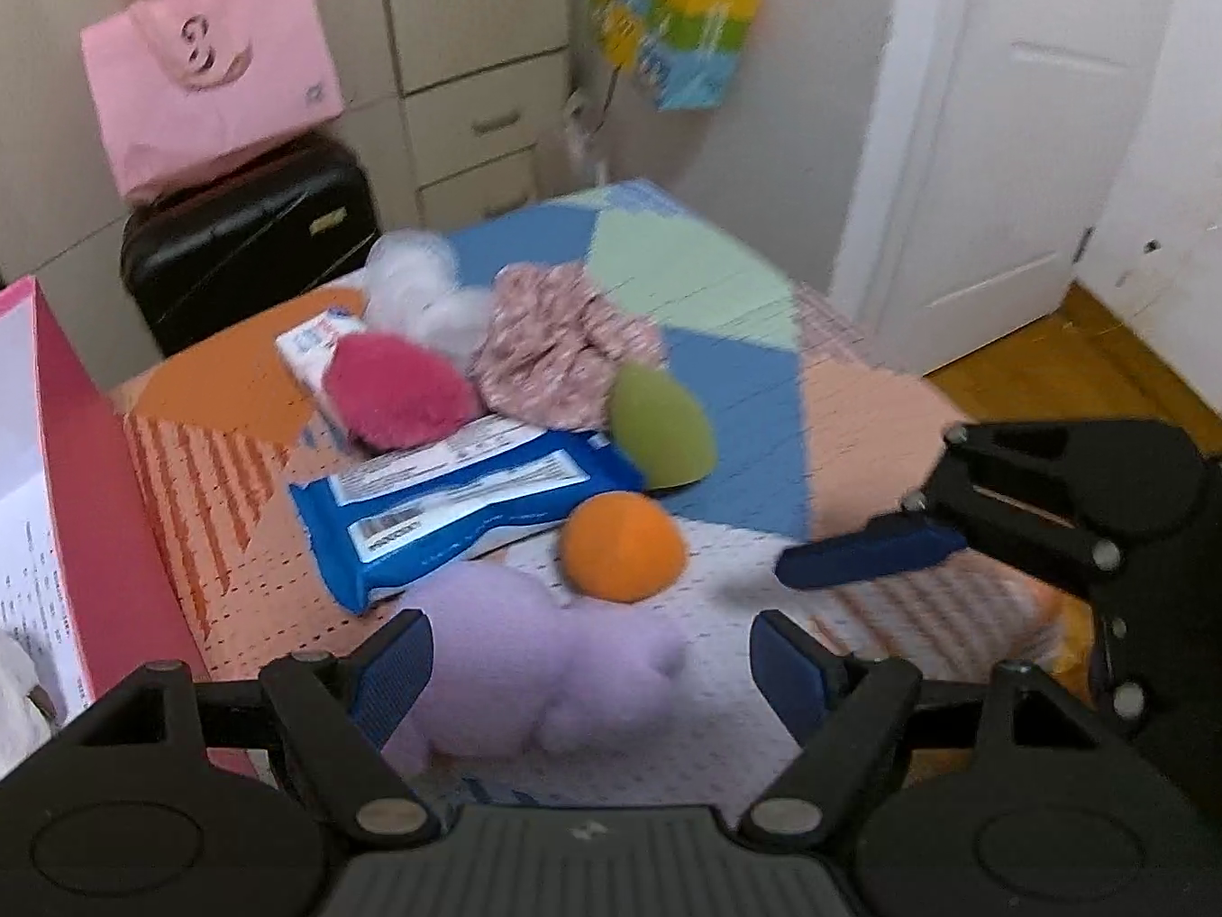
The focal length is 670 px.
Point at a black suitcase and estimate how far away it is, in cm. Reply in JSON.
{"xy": [214, 255], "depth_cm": 72.2}
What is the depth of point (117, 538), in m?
0.207
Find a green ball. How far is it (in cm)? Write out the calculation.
Location: (659, 423)
Edges: (620, 368), (695, 481)
Span in the image = √((695 - 620)² + (481 - 368)²) = 136 px
Physical span ≈ 5.6 cm
Depth = focal length · physical span / span in the image = 670 · 5.6 / 136 = 27.6 cm
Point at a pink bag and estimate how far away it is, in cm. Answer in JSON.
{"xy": [204, 77], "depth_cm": 64.0}
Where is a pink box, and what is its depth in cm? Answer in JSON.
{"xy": [8, 512], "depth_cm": 27.2}
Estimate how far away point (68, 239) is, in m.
0.728
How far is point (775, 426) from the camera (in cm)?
31.3
